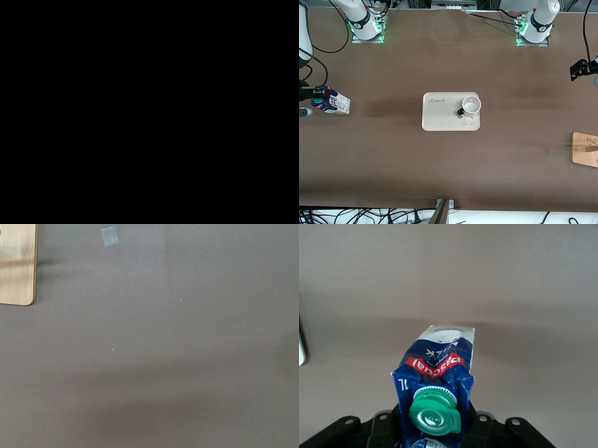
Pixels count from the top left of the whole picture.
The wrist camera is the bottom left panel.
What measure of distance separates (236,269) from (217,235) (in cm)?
6.6

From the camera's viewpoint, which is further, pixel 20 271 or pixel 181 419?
pixel 181 419

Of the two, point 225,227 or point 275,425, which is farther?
point 275,425

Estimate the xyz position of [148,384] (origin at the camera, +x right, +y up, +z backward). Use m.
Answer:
(-0.003, -0.088, -0.563)

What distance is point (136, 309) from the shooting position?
1.796ft

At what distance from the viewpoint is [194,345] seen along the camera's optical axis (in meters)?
0.556

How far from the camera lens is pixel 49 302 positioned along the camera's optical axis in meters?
0.544

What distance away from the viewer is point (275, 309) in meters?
0.551

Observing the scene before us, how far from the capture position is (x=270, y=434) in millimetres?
576

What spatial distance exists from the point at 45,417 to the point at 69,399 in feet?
0.197

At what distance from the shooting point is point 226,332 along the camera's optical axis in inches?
21.82

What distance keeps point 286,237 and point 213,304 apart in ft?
0.526

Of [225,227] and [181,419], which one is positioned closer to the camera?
[225,227]

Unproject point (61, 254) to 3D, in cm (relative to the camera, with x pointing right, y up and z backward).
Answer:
(-15.1, 14.0, -53.6)

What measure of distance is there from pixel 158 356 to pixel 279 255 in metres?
0.265

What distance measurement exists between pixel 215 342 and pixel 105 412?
9.26 inches

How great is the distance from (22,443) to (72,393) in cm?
14.1

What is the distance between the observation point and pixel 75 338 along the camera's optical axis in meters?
0.552

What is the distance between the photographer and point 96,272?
54.0cm

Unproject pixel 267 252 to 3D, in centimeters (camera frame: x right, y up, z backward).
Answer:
(19.7, 14.0, -54.0)

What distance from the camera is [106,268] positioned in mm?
539
